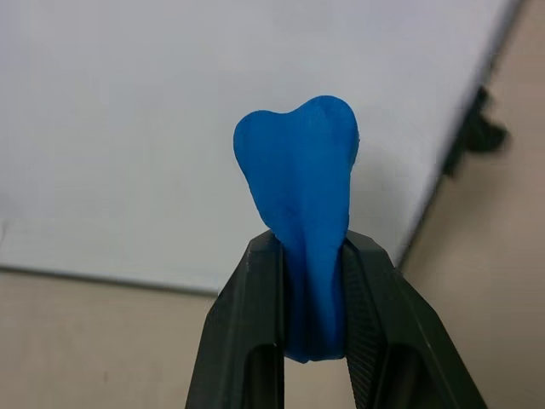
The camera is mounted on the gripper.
Question: Looking at this photo, what's the depth of the spot at pixel (438, 152)? Use m.
Answer: about 0.152 metres

Question: Quick one: depth of the spot at pixel (257, 16)? Use m.
Answer: about 0.122 metres

Question: I need to know which of the spot at pixel (249, 143) and the spot at pixel (484, 54) is farther from the camera.
Answer: the spot at pixel (484, 54)

Question: The spot at pixel (428, 329) is how far from the camera? Use m.
Answer: about 0.061 metres

Question: How far away from the viewer does the spot at pixel (283, 55) sit? Use m.
Answer: about 0.128 metres

Question: The spot at pixel (366, 354) — depth? Use m.
Answer: about 0.066 metres

